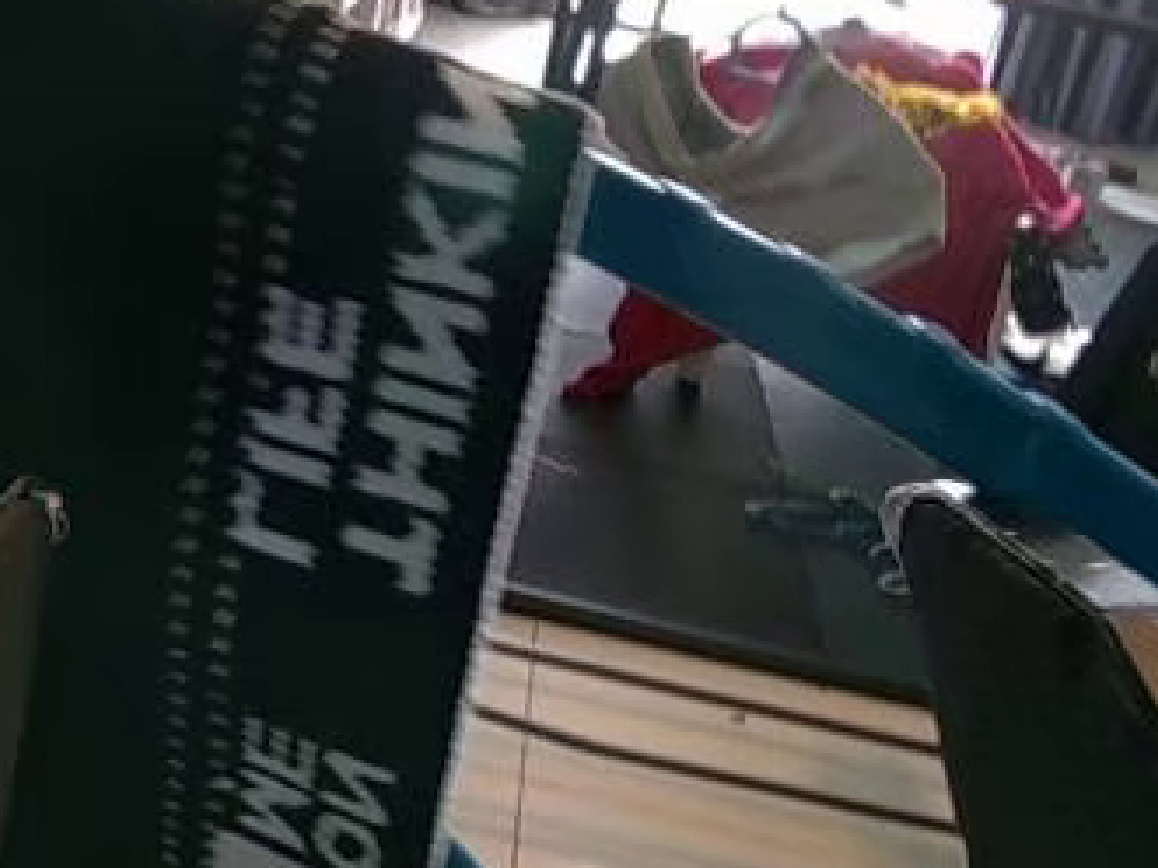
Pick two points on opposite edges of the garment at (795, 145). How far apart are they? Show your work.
Real size ~ 27.0 cm
Opposite edges: (630, 57), (945, 225)
Apparent size = sqrt((945 - 630)**2 + (225 - 57)**2) = 357 px
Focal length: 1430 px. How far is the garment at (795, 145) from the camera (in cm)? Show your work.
Depth = focal length * real size / apparent size = 1430 * 27.0 / 357 = 108.2 cm
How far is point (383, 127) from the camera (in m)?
0.125
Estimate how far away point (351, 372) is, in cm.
13.0
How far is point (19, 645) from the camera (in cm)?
9.4
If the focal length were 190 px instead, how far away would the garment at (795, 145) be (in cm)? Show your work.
Depth = focal length * real size / apparent size = 190 * 27.0 / 357 = 14.4 cm
